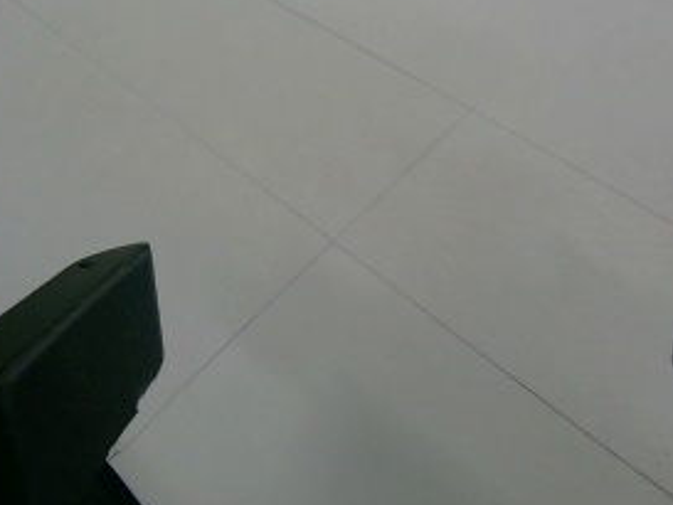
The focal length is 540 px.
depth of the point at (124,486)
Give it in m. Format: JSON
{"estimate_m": 0.178}
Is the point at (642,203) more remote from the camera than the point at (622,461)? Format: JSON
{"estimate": true}
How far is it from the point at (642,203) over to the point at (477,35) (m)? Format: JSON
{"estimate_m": 0.120}
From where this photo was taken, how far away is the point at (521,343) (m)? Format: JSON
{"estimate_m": 0.188}
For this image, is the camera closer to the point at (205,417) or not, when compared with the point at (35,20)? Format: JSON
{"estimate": true}
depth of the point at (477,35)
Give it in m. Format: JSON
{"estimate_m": 0.268}
